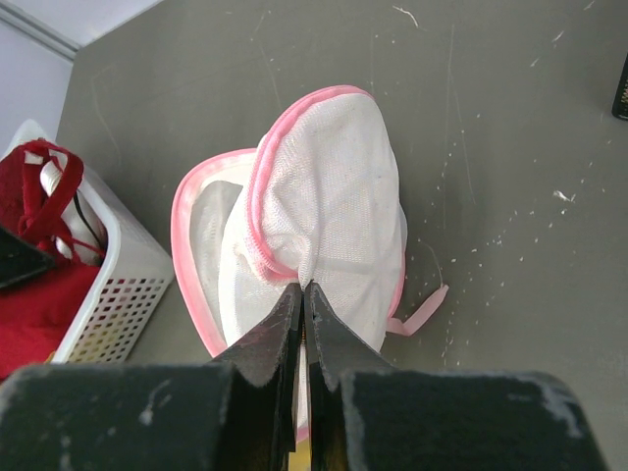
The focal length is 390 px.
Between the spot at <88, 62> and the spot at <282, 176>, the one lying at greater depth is the spot at <88, 62>.
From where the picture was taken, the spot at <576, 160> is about 10.1 inches away.
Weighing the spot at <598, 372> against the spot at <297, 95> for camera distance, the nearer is the spot at <598, 372>.
